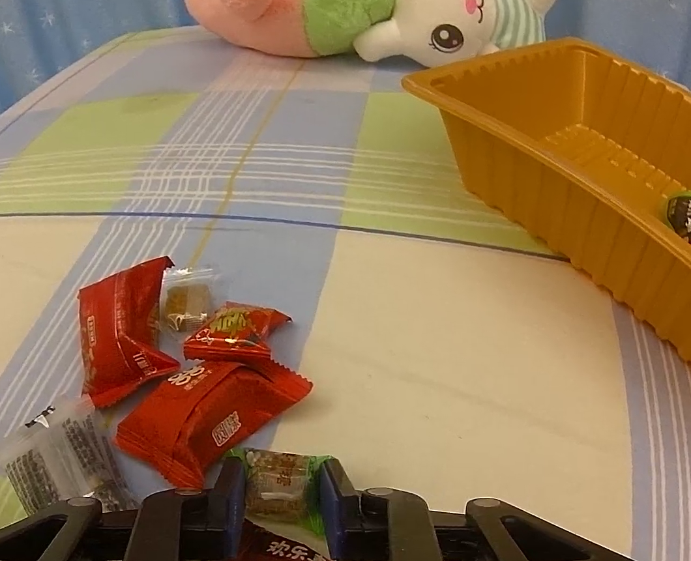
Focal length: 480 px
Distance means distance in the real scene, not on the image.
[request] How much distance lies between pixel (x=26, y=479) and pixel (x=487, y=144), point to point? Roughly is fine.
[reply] I'd say 25cm.
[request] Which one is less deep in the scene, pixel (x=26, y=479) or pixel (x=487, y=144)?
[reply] Going with pixel (x=26, y=479).
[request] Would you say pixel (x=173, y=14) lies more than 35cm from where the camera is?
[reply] yes
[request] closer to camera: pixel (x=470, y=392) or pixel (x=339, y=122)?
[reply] Should be pixel (x=470, y=392).
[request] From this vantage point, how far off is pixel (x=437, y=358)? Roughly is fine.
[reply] About 20cm from the camera.
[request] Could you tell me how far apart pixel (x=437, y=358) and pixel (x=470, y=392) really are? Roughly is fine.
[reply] Roughly 2cm.
